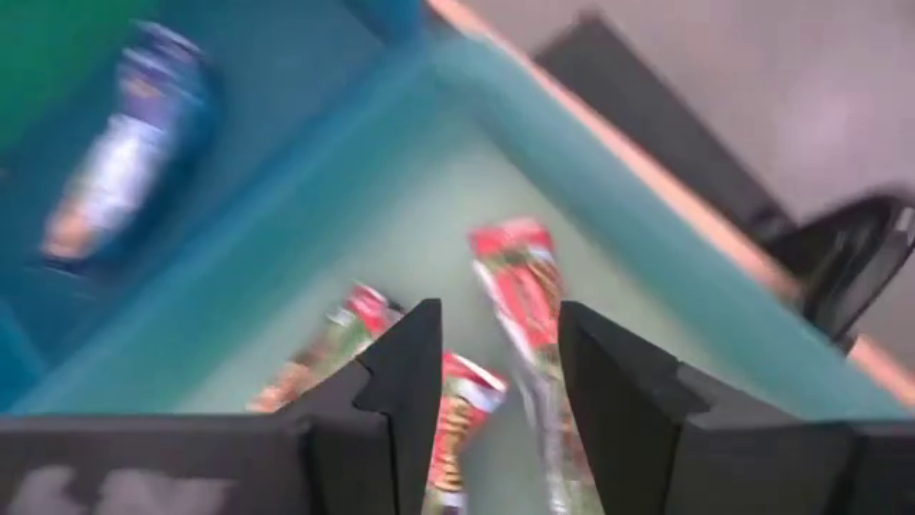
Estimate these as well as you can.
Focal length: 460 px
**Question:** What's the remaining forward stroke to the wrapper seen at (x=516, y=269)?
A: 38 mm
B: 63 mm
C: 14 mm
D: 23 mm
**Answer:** B: 63 mm

